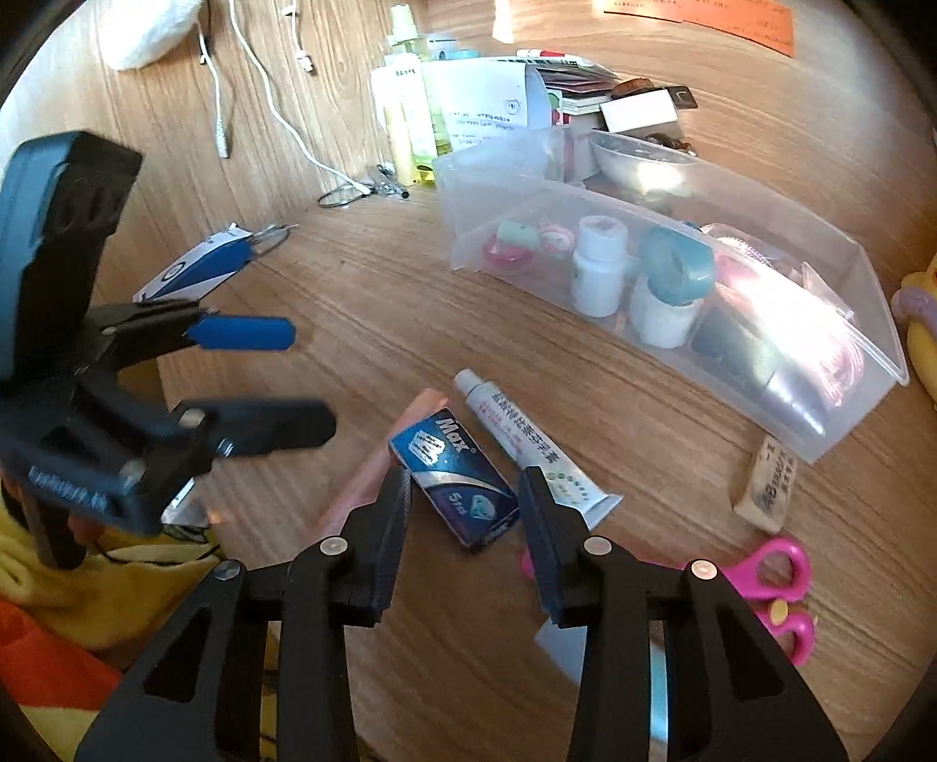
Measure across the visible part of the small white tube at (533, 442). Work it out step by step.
Real size ≈ 1.4 cm
Opposite edges: (516, 462), (543, 432)
Apparent size = √((543 − 516)² + (462 − 432)²) = 40 px
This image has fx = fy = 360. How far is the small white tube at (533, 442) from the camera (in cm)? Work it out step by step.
Depth = focal length × real size / apparent size = 360 × 1.4 / 40 = 12.6 cm
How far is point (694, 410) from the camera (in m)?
0.143
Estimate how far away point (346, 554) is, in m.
0.071
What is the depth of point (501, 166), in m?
0.206
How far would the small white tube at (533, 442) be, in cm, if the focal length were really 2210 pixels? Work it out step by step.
Depth = focal length × real size / apparent size = 2210 × 1.4 / 40 = 77.3 cm
